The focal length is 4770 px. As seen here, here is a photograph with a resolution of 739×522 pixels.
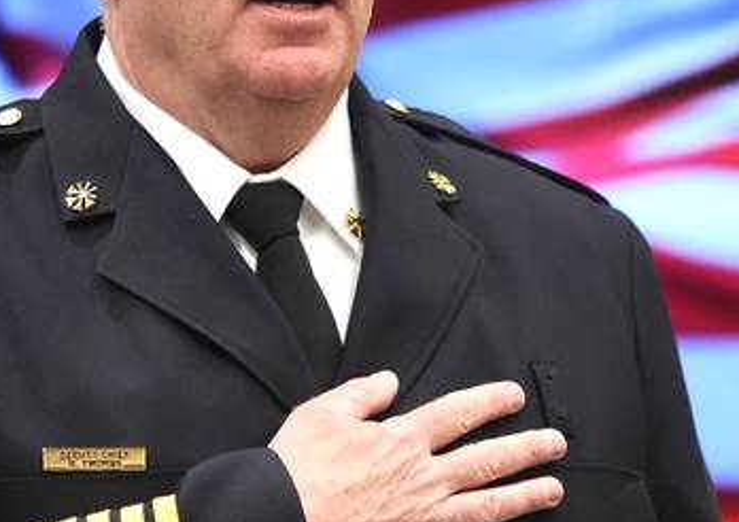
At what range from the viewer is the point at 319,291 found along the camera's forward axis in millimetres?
3135

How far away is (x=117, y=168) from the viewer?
10.5ft

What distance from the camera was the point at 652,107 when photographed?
6013 millimetres

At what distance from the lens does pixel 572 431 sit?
315 centimetres

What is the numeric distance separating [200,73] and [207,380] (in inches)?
9.9

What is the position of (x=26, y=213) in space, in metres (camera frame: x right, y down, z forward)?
(-0.23, -0.03, 3.16)

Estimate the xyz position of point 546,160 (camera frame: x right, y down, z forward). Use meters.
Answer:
(0.22, -0.13, 6.03)

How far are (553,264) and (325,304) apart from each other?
0.91 ft

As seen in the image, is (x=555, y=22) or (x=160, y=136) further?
(x=555, y=22)

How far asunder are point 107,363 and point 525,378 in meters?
0.31

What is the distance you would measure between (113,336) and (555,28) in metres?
3.02

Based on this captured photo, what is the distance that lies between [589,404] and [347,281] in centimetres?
18

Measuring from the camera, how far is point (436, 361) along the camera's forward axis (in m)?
3.12

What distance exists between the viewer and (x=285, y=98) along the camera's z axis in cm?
313

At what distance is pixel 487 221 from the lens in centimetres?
338

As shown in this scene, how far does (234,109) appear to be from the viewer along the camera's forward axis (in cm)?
319

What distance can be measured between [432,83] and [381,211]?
9.26 feet

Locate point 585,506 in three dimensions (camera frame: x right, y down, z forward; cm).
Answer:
(14, 16, 311)

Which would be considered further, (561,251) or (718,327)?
(718,327)

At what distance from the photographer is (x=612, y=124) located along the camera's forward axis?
6.02m

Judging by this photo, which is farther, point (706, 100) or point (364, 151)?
point (706, 100)
